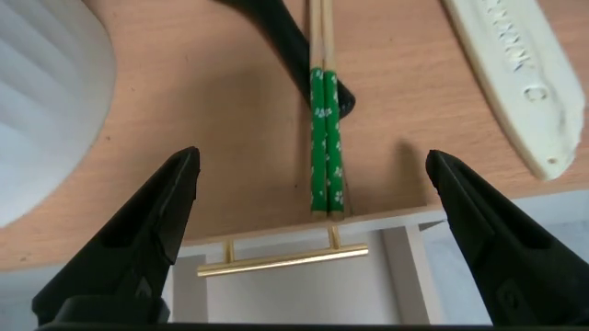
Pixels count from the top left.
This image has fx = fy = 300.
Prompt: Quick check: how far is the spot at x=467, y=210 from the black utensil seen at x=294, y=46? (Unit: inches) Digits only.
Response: 4.4

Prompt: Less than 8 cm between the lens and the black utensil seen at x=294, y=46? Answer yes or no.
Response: No.

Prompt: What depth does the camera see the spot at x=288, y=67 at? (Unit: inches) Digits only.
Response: 6.1

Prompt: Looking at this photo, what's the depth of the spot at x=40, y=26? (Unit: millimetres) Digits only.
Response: 131

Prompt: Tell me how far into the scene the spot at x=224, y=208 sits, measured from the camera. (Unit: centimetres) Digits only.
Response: 13.8

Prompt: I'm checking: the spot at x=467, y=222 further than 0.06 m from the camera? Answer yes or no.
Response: Yes.

